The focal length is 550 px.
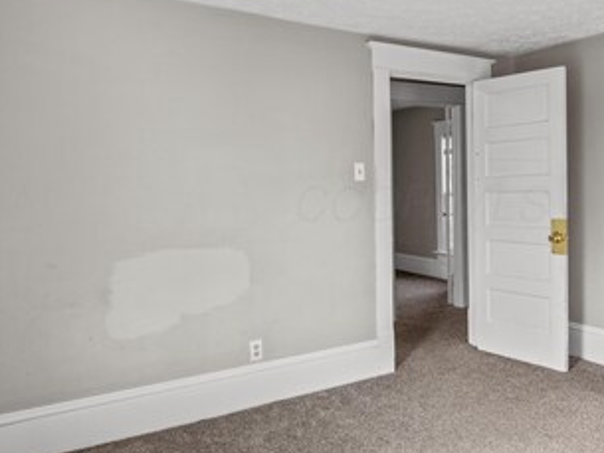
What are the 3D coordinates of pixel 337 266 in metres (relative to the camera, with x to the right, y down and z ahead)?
(0.26, 0.26, 3.75)

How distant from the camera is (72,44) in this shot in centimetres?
305

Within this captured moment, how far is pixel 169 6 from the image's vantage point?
10.5 ft

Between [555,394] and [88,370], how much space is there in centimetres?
260

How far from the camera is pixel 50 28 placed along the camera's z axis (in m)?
3.00

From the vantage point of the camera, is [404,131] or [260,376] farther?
[404,131]

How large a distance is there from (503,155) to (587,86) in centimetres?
77

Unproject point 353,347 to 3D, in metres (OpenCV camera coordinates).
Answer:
(0.37, 0.81, 3.76)

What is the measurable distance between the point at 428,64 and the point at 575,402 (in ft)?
8.15

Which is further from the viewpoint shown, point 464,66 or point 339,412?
point 464,66

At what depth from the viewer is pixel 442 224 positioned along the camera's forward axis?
7.26 meters

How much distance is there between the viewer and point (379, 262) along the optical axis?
384 cm

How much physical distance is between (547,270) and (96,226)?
9.09 feet

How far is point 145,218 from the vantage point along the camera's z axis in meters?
3.23

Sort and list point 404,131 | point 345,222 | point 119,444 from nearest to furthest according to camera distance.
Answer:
point 119,444
point 345,222
point 404,131

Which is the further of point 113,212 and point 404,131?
point 404,131

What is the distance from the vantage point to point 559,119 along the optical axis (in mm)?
3422

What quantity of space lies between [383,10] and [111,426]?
2696 mm

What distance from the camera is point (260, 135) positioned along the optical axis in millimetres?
3470

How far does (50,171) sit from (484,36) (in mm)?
2738

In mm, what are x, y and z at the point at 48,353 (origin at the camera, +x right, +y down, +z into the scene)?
(-1188, 611, 3074)

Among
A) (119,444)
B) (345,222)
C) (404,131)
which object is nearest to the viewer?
(119,444)

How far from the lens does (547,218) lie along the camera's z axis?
3570mm
